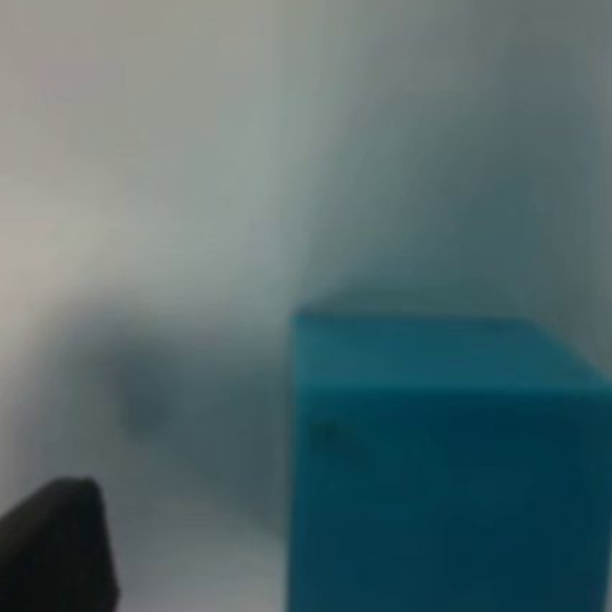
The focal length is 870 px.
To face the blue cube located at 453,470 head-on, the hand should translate 0.003 m to the right and 0.016 m up.
